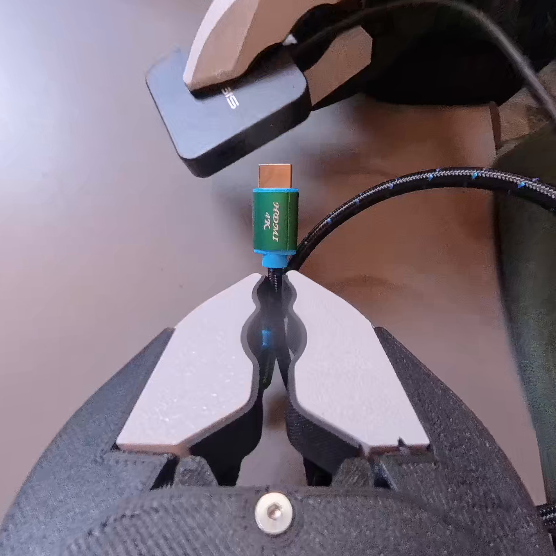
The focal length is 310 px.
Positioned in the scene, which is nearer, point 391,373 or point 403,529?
point 403,529

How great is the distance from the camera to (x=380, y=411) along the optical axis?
69mm

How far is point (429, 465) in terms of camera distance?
0.058 m

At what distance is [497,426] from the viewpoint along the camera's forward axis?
0.216m

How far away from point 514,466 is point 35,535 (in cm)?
27.8

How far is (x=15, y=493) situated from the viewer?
0.132m

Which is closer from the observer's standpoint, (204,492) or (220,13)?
(204,492)

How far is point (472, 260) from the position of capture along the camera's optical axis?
0.249 metres

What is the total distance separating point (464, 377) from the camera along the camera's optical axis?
0.219 m

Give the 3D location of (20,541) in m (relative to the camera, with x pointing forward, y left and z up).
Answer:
(0.047, 0.041, -0.042)

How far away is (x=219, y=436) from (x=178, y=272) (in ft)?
0.420

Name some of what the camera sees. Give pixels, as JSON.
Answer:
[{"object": "black braided cable", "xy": [509, 183]}]

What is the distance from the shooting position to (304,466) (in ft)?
0.559

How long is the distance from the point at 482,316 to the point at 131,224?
0.824 ft

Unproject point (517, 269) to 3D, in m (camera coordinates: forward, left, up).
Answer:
(0.247, -0.187, 0.005)

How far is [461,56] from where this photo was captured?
26.5cm

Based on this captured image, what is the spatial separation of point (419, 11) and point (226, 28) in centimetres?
10.3

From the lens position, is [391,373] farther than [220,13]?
No
